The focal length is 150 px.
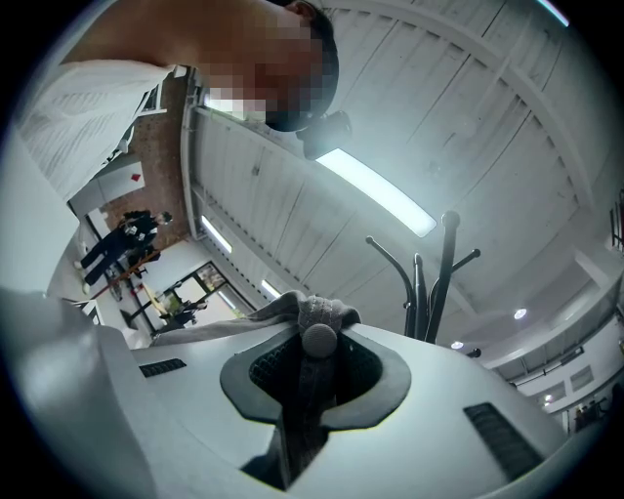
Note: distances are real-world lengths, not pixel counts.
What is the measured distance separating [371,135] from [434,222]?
0.925 meters

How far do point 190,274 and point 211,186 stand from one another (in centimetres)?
257.1

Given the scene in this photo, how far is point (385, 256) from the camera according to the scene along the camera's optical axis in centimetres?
35.2

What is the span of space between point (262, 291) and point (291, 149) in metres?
3.438

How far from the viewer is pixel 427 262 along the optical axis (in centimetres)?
118.3

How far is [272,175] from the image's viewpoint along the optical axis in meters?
1.874

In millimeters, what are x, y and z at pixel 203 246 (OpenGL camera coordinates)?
(-3374, 95, -4059)

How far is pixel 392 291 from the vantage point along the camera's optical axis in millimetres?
1741

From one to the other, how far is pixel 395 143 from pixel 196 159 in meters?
4.096

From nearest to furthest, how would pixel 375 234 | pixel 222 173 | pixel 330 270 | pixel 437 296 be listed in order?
pixel 437 296, pixel 375 234, pixel 330 270, pixel 222 173

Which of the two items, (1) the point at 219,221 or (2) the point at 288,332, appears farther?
(1) the point at 219,221

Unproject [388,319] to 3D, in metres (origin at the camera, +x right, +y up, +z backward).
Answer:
(1.176, -1.097, -2.010)

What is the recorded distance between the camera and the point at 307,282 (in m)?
2.598

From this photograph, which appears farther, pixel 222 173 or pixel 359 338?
pixel 222 173

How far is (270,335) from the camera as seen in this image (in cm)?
7.9

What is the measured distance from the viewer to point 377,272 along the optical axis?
173.7 cm

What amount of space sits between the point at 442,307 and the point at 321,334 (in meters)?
0.152

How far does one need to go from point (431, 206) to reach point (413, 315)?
4.446 feet

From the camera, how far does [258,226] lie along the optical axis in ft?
8.479

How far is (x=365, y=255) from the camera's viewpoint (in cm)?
170.8

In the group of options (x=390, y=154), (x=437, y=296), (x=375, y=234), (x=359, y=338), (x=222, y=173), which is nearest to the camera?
(x=359, y=338)

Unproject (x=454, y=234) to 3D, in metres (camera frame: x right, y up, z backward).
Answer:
(0.155, 0.016, -0.122)

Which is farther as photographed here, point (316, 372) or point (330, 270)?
point (330, 270)
